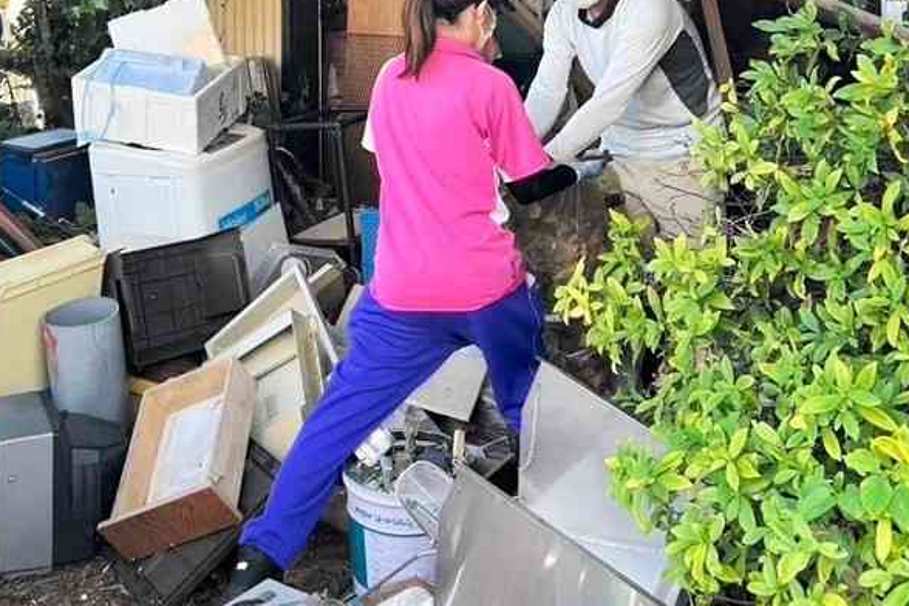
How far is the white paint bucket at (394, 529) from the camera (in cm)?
314.1
